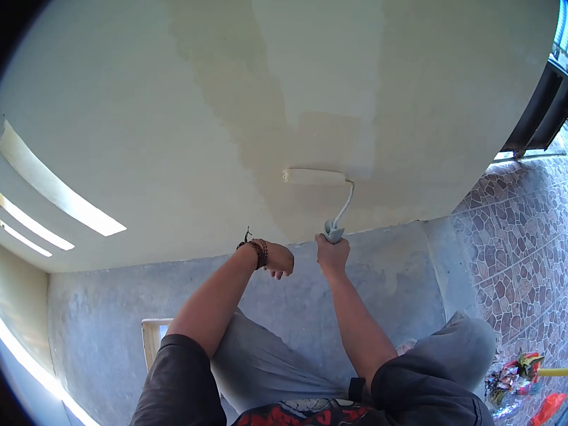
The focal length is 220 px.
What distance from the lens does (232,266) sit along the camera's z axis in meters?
0.337

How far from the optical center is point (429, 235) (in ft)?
2.095

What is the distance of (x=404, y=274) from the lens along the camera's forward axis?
0.590 m

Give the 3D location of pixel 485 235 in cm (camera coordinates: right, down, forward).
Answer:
(80.0, 8.9, 59.1)

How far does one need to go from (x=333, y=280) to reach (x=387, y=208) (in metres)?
0.282

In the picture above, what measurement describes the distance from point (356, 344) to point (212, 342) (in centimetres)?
24.7

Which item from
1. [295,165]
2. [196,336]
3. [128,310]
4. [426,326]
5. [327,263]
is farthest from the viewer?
[128,310]

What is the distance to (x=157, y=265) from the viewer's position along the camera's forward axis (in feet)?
2.550

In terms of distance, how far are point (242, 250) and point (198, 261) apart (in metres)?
0.474

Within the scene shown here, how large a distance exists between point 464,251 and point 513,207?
0.434 meters

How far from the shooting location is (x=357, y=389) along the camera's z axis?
0.259 metres

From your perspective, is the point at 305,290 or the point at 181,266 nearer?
the point at 305,290

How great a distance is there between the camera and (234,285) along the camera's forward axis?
1.077ft

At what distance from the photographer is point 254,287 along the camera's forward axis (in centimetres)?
68.1

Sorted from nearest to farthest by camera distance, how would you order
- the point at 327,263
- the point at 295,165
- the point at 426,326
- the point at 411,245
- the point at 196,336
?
1. the point at 196,336
2. the point at 295,165
3. the point at 327,263
4. the point at 426,326
5. the point at 411,245

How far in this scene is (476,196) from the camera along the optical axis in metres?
0.674

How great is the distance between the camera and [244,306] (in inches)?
26.33

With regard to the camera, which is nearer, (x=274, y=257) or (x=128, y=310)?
(x=274, y=257)

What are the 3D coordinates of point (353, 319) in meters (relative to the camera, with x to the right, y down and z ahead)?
(0.125, 0.196, 0.353)

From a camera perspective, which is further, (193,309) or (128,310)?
(128,310)

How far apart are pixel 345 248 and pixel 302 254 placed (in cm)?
25.2

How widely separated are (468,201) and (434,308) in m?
0.497

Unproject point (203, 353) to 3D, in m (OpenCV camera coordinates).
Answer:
(-0.119, 0.194, 0.245)
